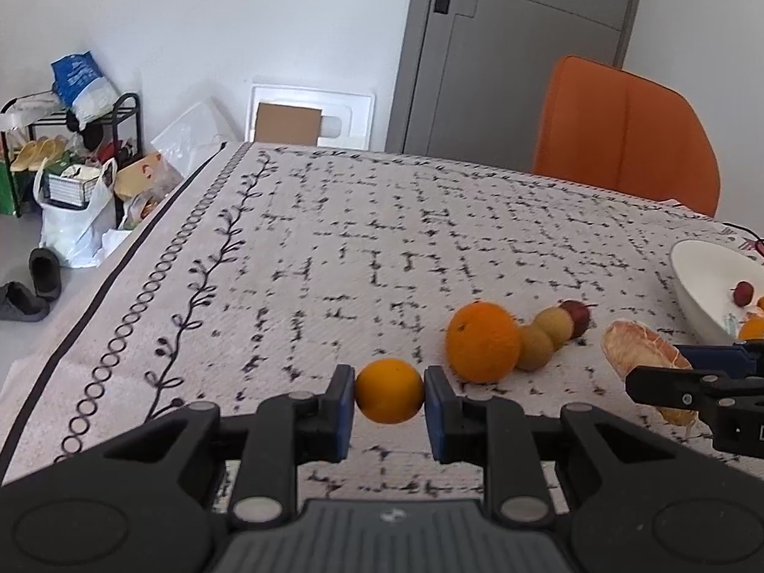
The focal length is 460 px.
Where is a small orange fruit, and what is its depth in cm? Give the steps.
Location: (482, 342)
Edges: (483, 301), (483, 382)
Span in the image = 382 - 301 = 81 px
Actual span ~ 4.2 cm
Distance = focal length * actual span / span in the image = 460 * 4.2 / 81 = 23.9 cm
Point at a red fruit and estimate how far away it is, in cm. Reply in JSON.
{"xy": [578, 312], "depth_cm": 27.8}
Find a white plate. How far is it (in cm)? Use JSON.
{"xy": [707, 270], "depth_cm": 36.2}
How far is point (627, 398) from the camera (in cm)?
24.1
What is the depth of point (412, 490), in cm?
17.9
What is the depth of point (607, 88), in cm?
75.8
